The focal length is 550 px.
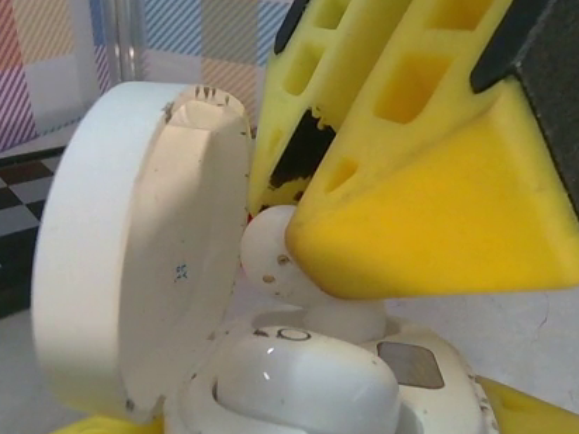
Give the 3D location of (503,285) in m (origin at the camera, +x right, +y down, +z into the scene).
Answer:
(0.029, 0.009, 0.072)

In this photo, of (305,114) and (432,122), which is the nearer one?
(432,122)

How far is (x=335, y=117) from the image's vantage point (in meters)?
0.091

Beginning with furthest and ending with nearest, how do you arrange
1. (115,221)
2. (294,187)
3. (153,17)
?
(153,17) > (294,187) > (115,221)

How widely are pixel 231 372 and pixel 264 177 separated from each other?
1.52 inches

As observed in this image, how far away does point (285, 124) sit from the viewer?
0.092 m

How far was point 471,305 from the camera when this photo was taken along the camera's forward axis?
1.418 feet

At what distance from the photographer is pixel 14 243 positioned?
0.404 metres

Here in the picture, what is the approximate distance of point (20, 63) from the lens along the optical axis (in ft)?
2.226

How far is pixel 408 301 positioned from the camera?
1.425 ft

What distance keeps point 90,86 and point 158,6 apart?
148 mm

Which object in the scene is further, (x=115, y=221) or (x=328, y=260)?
(x=328, y=260)

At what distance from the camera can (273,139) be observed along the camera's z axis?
0.312 feet

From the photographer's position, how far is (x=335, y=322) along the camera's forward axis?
0.270 feet

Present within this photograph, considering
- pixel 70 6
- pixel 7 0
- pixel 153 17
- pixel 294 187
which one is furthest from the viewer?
pixel 153 17

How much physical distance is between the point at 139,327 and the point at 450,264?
40 millimetres

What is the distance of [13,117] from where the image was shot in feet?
2.252

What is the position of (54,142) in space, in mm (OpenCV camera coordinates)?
(-281, -90, 678)

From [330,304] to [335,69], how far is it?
0.037m

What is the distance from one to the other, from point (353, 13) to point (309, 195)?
0.032 meters

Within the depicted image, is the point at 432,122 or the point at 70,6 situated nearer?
the point at 432,122

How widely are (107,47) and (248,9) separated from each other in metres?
0.221

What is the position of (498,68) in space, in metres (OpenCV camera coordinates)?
(0.022, -0.016, 0.056)
